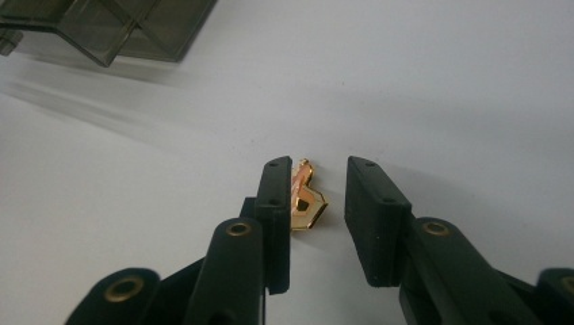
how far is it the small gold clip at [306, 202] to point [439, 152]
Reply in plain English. Straight line: 0.061 m.
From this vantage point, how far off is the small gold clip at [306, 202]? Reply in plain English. Close to 0.125 m.
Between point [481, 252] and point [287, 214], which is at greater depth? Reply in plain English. I think point [481, 252].
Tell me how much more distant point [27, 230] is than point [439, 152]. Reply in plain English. Close to 0.074 m.
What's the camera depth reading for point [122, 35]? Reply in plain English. It's roughly 0.179 m from the lens.
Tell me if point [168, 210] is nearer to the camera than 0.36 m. yes
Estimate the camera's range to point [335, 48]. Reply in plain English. Roughly 0.171 m.
